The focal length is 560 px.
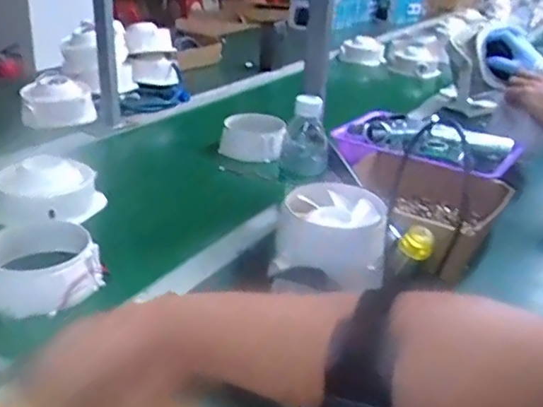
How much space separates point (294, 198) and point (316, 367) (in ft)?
1.11

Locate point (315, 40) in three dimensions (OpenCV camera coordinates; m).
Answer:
(0.064, -0.235, 0.811)

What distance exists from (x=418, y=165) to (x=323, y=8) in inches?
10.00

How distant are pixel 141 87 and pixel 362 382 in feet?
3.57

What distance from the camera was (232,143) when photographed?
1.02m

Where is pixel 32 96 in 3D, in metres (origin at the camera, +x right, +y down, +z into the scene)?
(-0.456, -0.204, 1.067)

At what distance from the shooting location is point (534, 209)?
0.88m

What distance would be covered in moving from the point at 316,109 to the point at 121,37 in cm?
75.2

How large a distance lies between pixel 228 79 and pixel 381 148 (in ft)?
2.78

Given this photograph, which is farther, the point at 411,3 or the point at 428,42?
the point at 411,3

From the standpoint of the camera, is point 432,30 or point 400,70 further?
point 432,30

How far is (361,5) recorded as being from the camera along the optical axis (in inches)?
94.94

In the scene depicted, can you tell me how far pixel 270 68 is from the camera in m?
1.59

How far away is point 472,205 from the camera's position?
79.7 centimetres

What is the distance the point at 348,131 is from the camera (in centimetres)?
91.5

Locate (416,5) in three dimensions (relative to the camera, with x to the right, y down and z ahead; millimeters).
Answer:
(627, -856, 2430)

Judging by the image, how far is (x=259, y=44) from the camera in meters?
1.54

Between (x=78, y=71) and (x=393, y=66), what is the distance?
91.1 centimetres

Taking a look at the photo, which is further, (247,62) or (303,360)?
(247,62)

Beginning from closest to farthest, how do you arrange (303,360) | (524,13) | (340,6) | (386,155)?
(303,360), (386,155), (524,13), (340,6)

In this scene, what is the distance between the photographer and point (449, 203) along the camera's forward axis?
81.6cm

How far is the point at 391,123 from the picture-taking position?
0.96 metres

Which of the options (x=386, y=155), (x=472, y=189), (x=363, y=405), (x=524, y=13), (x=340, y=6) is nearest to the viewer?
(x=363, y=405)
